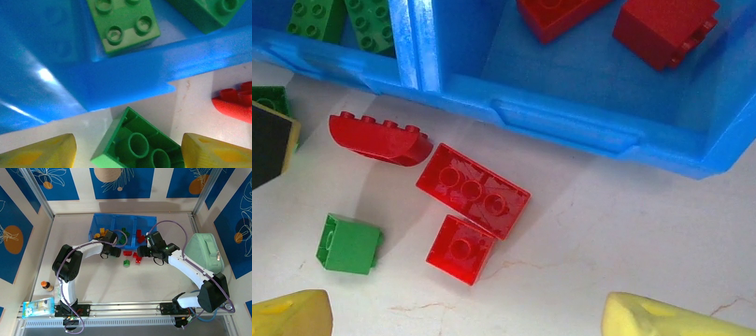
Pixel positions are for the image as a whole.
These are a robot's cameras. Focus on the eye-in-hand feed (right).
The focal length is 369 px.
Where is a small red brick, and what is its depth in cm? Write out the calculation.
Pixel: (461, 249)
Edges: (436, 237), (485, 262)
Size in pixels = √((485 − 436)² + (262 − 237)²) = 55 px
Physical size ≈ 3.3 cm
Distance from the camera = focal length × physical size ÷ size in pixels = 369 × 3.3 ÷ 55 = 22.1 cm
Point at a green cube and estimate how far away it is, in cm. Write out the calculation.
Pixel: (350, 243)
Edges: (342, 271), (356, 220)
Size in pixels = √((356 − 342)² + (271 − 220)²) = 53 px
Physical size ≈ 3.3 cm
Distance from the camera = focal length × physical size ÷ size in pixels = 369 × 3.3 ÷ 53 = 23.0 cm
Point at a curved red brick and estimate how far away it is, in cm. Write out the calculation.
Pixel: (378, 137)
Edges: (374, 158), (384, 121)
Size in pixels = √((384 − 374)² + (158 − 121)²) = 38 px
Physical size ≈ 2.5 cm
Distance from the camera = focal length × physical size ÷ size in pixels = 369 × 2.5 ÷ 38 = 24.3 cm
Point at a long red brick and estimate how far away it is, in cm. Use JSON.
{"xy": [472, 189], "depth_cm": 22.2}
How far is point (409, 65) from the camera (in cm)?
18.4
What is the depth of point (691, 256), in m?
0.209
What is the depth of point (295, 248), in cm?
26.5
